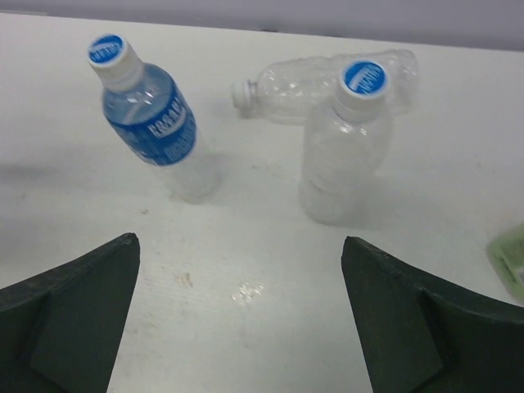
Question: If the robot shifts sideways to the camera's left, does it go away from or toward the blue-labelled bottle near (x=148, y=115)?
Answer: toward

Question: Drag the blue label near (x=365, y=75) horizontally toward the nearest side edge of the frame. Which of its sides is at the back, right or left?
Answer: left

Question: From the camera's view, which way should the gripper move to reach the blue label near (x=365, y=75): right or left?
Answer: right

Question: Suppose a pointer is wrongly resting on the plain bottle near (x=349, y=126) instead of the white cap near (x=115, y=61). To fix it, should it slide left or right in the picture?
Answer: left

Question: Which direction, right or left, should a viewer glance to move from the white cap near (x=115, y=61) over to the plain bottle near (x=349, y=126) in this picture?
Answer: right

